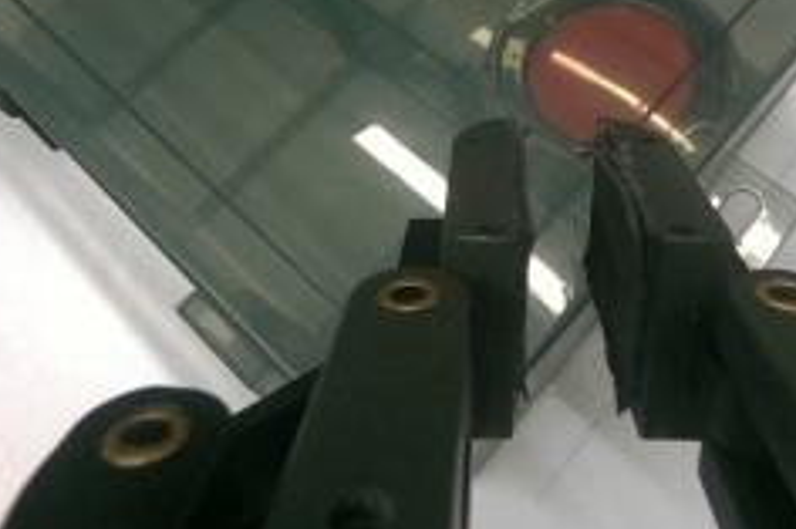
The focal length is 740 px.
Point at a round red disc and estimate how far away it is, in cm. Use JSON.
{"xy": [612, 58], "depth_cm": 17.9}
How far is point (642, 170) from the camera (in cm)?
9.3
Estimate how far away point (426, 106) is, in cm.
19.4
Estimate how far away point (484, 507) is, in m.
0.15
